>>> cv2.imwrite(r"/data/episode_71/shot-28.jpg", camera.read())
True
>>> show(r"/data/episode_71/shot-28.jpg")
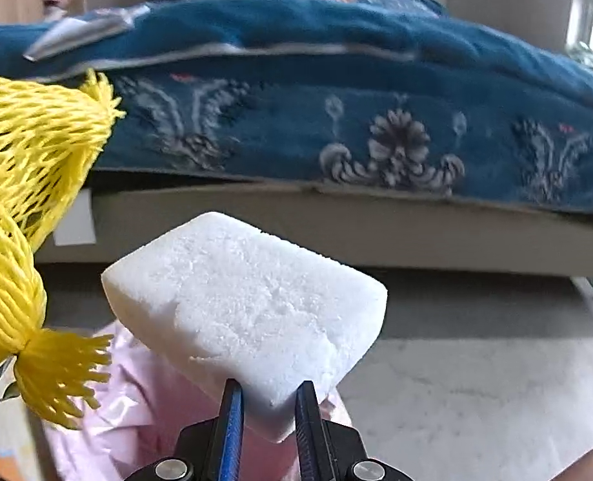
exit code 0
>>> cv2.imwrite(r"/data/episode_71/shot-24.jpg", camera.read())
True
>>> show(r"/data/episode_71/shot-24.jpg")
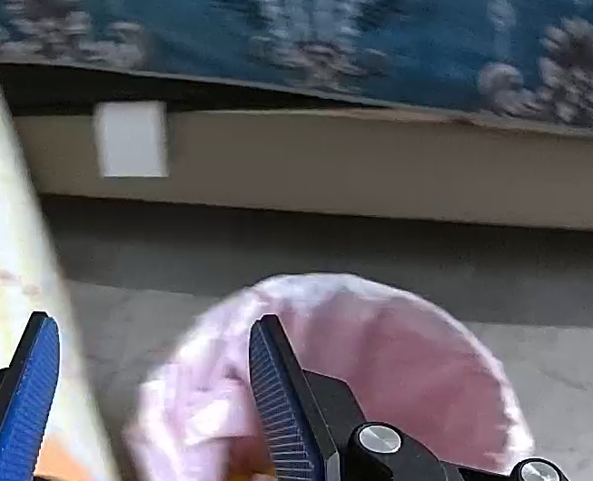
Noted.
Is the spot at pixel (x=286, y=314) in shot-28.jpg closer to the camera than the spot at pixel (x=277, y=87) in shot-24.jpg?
Yes
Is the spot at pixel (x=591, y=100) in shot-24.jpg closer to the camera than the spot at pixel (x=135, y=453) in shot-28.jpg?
No
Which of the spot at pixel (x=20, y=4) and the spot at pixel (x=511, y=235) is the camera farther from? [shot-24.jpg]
The spot at pixel (x=511, y=235)
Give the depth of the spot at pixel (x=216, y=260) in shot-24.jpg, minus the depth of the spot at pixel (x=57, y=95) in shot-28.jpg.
67.1cm
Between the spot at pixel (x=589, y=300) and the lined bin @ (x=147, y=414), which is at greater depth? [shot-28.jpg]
The spot at pixel (x=589, y=300)
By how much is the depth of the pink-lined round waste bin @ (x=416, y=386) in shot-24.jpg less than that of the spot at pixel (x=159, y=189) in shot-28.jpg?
13.6cm
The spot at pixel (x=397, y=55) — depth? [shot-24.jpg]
55.9cm
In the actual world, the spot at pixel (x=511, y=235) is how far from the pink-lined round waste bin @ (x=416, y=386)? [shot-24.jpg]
53.6cm
